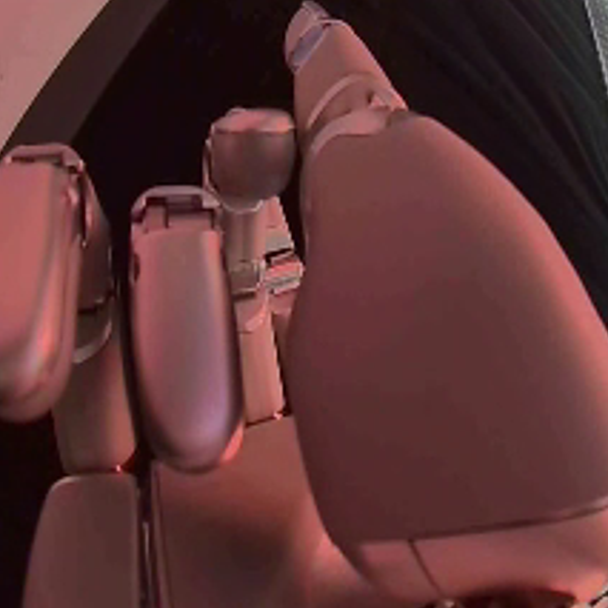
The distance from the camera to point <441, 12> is ninety-five centimetres.
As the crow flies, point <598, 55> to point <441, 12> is one hundred fifty-three centimetres.
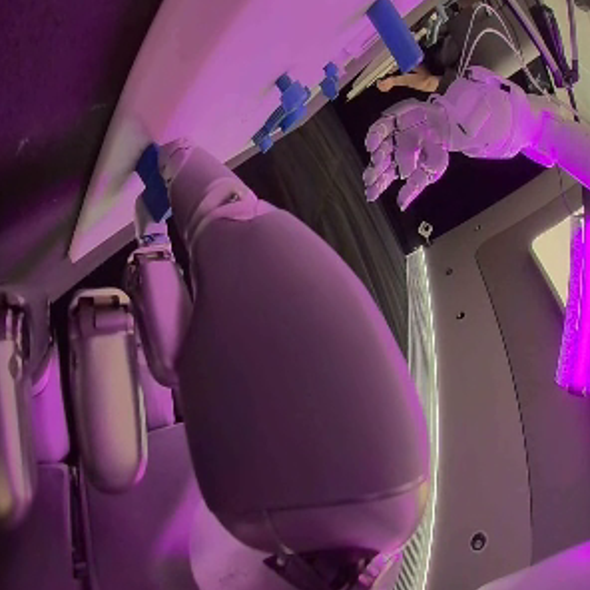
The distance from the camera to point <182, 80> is six centimetres.
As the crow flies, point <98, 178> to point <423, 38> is one hundred eighty-four centimetres.
